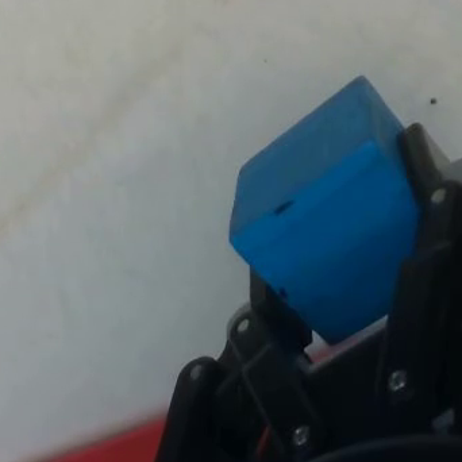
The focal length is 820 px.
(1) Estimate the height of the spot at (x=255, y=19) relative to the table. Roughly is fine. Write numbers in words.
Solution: Zero centimetres.
